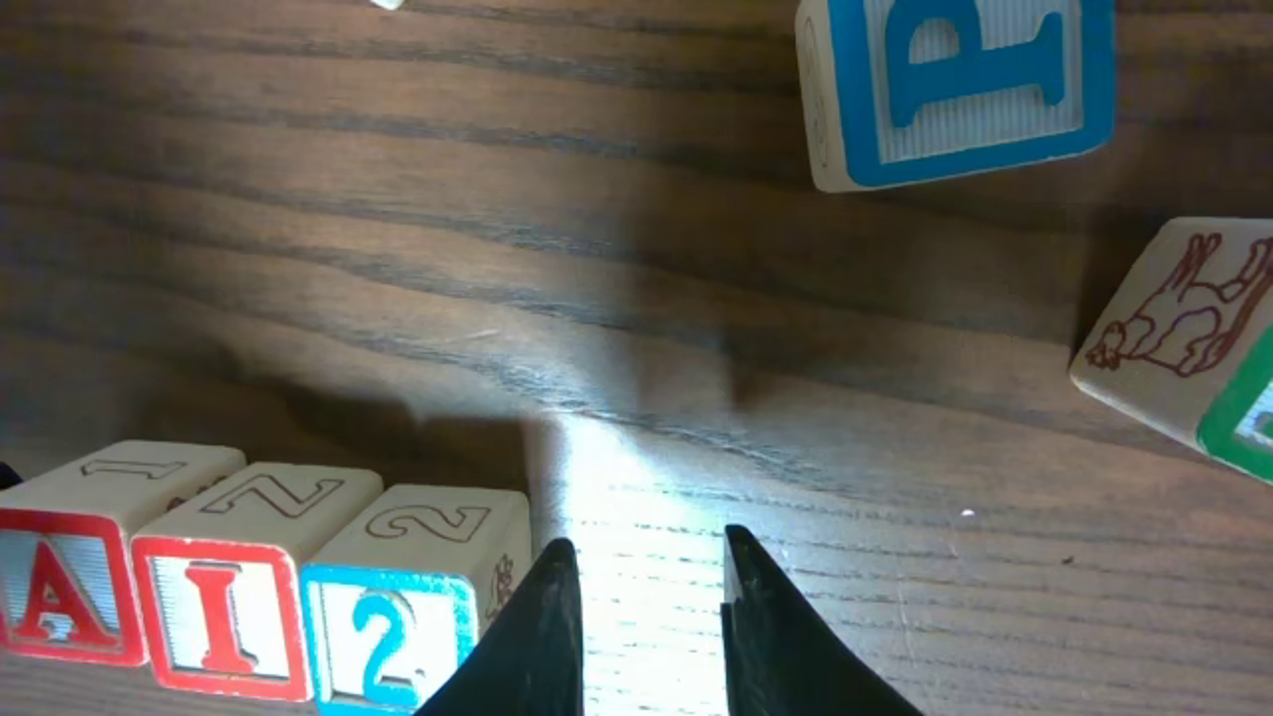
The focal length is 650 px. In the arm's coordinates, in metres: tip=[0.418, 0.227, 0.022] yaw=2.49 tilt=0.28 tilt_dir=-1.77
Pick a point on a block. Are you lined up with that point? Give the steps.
Block: at (223, 553)
Going straight down, the gripper lands at: (650, 510)
Error right in the image: about -0.065 m
Error up in the image: about 0.002 m
Image right, in the arm's axes = (cos(yaw), sin(yaw)) = (cos(2.49), sin(2.49)) = (-0.795, 0.606)
Image up, in the arm's axes = (-sin(yaw), cos(yaw)) = (-0.606, -0.795)
Move = error right * image right + error up * image up = -0.065 * (-0.795, 0.606) + 0.002 * (-0.606, -0.795) = (0.050, -0.041) m
Goal = tip + move = (0.418, 0.227) + (0.050, -0.041) = (0.468, 0.186) m
Length of the move = sqrt(0.050^2 + (-0.041)^2) = 0.065 m
Lined up (within 0.02 m)? 0.065 >= 0.02, so no
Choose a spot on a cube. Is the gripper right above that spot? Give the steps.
Cube: at (72, 514)
Going straight down, the gripper lands at: (650, 510)
Error right in the image: about -0.093 m
Error up in the image: about 0.006 m
Image right, in the arm's axes = (cos(yaw), sin(yaw)) = (cos(2.49), sin(2.49)) = (-0.795, 0.606)
Image up, in the arm's axes = (-sin(yaw), cos(yaw)) = (-0.606, -0.795)
Move = error right * image right + error up * image up = -0.093 * (-0.795, 0.606) + 0.006 * (-0.606, -0.795) = (0.070, -0.061) m
Goal = tip + move = (0.418, 0.227) + (0.070, -0.061) = (0.488, 0.166) m
Length of the move = sqrt(0.070^2 + (-0.061)^2) = 0.093 m
Lined up (within 0.02 m)? 0.093 >= 0.02, so no
